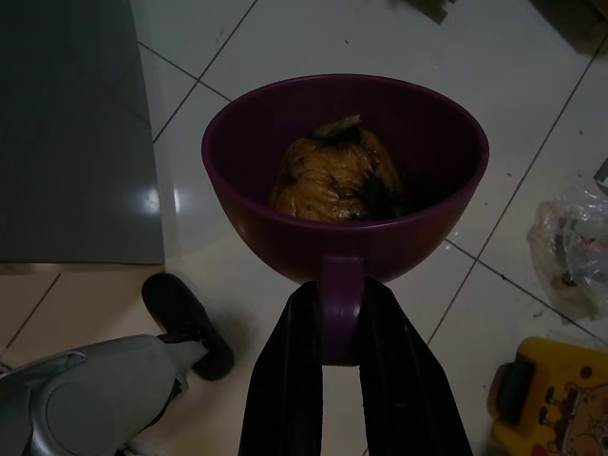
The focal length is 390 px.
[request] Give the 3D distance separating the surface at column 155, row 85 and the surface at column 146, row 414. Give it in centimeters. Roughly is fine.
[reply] 50 cm
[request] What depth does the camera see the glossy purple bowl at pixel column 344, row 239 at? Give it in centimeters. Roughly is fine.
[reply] 9 cm
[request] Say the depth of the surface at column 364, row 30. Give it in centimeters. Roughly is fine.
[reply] 66 cm
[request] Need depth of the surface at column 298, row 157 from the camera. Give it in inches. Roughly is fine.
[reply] 6 in
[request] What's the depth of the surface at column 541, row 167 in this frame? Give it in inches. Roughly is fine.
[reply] 26 in
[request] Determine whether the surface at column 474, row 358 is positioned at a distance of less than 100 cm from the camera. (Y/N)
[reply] Y
